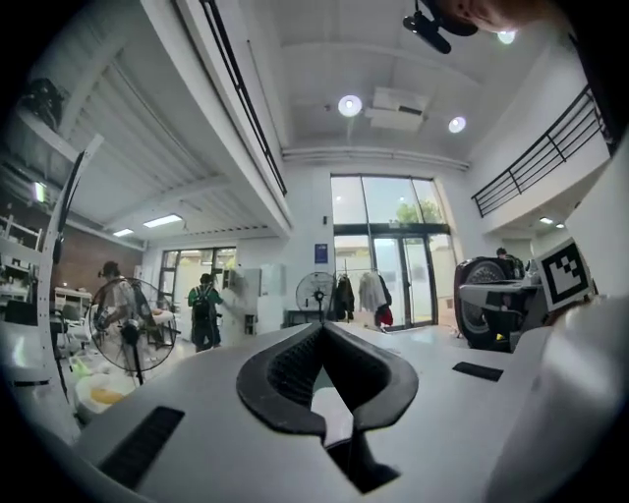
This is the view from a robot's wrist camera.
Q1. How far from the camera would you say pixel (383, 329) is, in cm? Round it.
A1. The distance between the lens and pixel (383, 329) is 285 cm.

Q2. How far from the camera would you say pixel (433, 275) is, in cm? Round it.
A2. The distance between the lens and pixel (433, 275) is 333 cm.

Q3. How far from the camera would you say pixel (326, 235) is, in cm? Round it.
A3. The distance between the lens and pixel (326, 235) is 346 cm.

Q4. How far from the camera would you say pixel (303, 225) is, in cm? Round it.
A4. The distance between the lens and pixel (303, 225) is 353 cm.

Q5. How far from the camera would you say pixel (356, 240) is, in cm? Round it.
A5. The distance between the lens and pixel (356, 240) is 366 cm.

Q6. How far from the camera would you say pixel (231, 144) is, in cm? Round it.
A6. The distance between the lens and pixel (231, 144) is 113 cm.

